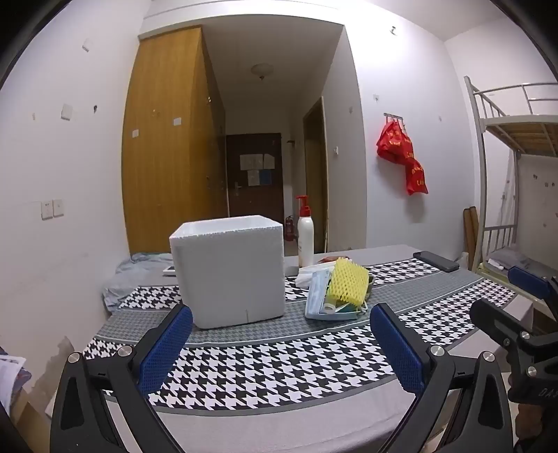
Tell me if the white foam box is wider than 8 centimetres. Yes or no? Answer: yes
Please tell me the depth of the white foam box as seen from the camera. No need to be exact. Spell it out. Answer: thirty-one centimetres
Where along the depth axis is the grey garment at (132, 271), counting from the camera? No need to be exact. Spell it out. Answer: one hundred nineteen centimetres
